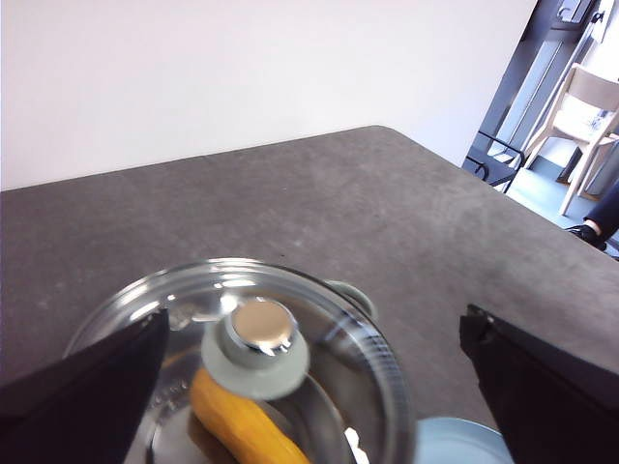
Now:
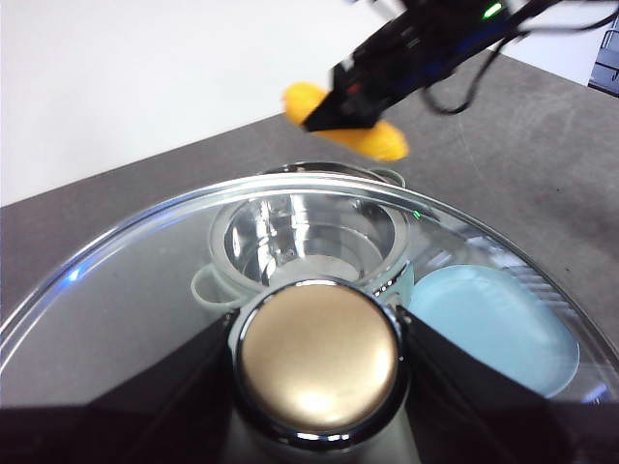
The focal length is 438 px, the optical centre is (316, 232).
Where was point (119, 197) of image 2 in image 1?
out of view
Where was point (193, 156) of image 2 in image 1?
[29, 208]
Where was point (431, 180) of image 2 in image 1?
[364, 279]
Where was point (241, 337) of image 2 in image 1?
moved
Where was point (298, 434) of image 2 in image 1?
moved
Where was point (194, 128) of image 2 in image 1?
[36, 166]
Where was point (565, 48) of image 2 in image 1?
[448, 140]
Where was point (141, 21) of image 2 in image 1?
out of view
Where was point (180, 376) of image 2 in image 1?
on the gripper
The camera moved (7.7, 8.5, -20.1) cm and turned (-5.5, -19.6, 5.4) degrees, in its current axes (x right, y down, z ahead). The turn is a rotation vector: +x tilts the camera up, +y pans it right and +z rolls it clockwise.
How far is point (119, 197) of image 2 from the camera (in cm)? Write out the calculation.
Same point in image 1: out of view, so can't triangulate
Depth: about 78.8 cm
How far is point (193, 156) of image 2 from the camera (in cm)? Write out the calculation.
Same point in image 1: (29, 208)
Lens distortion: small
Without the rotation = (29, 208) rotated by (5.5, 19.6, -5.4) degrees = (206, 189)
Parallax in y = 189 - 156 = 33 px
Pixels from centre = 189 - 232 = -43 px
Depth = (focal length * move down - pixels from centre * move ahead) / parallax = (438 * 8.5 - (-43) * (-20.1)) / 33 = (3723 - 864.3) / 33 = 2858.7 / 33 = 86.6 cm
